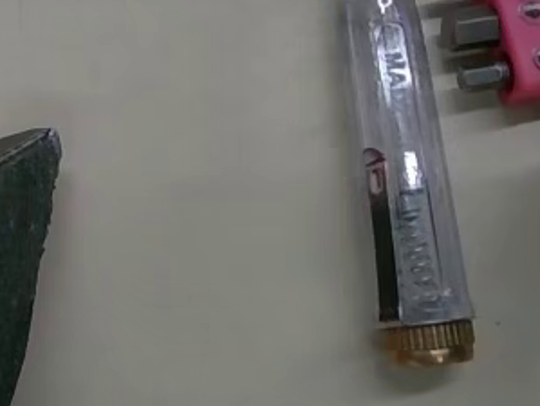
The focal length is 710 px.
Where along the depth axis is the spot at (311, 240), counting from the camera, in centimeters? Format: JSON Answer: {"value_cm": 10.5}
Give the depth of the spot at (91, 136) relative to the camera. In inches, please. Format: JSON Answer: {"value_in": 4.3}
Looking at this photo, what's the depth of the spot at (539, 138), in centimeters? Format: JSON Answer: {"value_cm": 10.8}
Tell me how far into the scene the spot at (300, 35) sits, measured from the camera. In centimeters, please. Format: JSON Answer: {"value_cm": 11.3}
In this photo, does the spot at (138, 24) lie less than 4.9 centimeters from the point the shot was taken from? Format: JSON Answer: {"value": false}
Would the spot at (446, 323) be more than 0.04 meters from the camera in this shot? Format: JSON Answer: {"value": true}
